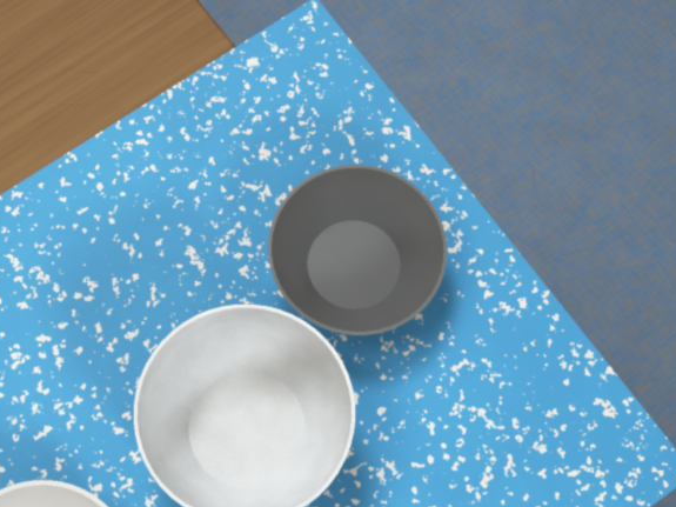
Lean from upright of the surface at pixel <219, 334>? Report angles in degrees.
21°.

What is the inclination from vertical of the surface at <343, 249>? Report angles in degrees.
90°.

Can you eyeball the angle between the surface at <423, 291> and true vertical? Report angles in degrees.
33°.

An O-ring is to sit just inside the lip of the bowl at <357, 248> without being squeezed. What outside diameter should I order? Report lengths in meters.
0.08m.

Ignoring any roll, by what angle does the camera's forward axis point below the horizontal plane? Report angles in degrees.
72°.

